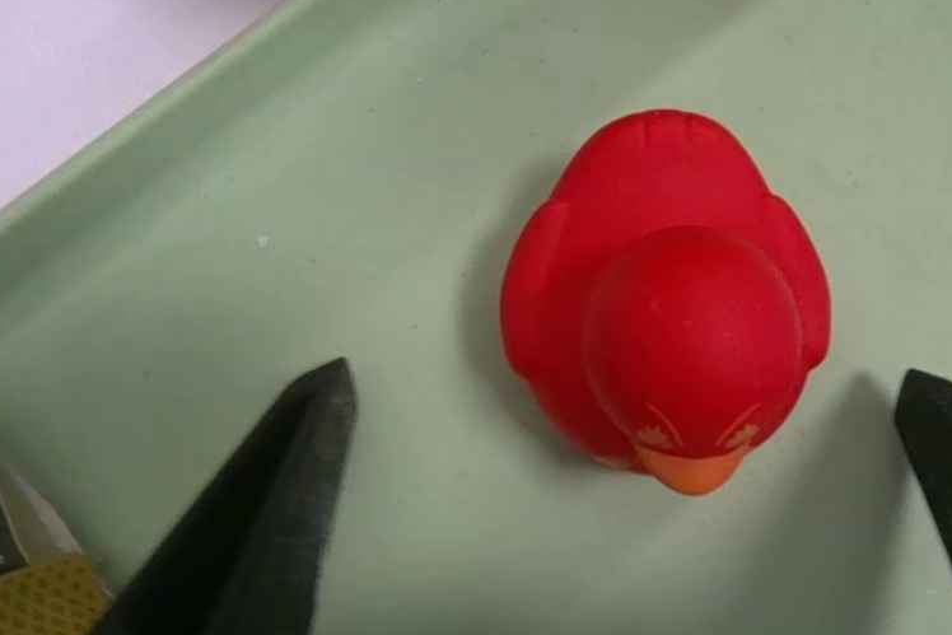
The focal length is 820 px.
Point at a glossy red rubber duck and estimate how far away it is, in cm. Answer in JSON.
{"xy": [665, 308], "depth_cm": 9.0}
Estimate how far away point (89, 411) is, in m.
0.129
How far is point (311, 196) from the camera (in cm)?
13.3
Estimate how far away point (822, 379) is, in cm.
13.1
